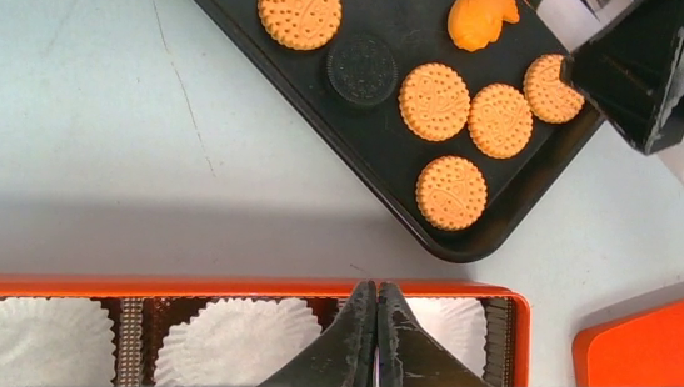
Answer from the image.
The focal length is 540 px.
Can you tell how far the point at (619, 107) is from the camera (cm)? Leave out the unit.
23.1
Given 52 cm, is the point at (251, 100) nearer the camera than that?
Yes.
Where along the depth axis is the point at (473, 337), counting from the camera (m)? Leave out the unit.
0.326
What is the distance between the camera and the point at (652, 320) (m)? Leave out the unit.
0.392
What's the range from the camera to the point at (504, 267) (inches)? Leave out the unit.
14.2
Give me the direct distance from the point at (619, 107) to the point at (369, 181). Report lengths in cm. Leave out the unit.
14.0
